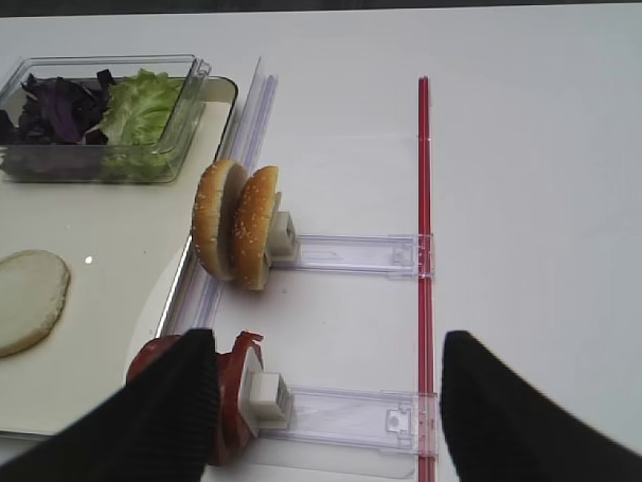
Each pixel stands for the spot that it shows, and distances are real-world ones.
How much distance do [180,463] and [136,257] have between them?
1.178ft

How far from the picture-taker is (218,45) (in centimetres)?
59.7

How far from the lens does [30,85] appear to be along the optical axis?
50.6 centimetres

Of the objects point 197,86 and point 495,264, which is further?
point 197,86

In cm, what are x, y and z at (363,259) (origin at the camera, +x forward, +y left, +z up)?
(40.7, -3.4, -1.4)

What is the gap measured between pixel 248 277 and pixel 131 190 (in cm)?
18.3

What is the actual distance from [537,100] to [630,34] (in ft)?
0.49

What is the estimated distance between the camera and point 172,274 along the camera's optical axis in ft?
1.35

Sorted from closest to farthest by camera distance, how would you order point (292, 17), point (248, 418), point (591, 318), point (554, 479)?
point (554, 479) → point (248, 418) → point (591, 318) → point (292, 17)

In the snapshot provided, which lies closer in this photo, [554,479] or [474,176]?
[554,479]

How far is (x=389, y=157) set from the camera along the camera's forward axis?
1.541 ft

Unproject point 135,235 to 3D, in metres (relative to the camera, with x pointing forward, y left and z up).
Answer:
(0.443, 0.158, 0.005)

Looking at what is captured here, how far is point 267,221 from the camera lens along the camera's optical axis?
1.135 ft

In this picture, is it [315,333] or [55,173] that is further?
[55,173]

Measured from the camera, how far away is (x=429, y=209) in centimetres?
42.9

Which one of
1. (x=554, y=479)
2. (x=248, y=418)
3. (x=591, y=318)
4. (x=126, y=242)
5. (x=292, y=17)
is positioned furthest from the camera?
(x=292, y=17)

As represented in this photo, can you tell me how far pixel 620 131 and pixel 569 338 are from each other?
0.22 m

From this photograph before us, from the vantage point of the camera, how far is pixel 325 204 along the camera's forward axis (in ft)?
1.45

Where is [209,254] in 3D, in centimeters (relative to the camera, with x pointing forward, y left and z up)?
(35.1, 7.5, -0.9)

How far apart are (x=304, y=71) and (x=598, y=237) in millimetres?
333

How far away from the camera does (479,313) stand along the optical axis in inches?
14.58

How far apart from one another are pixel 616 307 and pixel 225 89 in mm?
395

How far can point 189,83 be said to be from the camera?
472mm
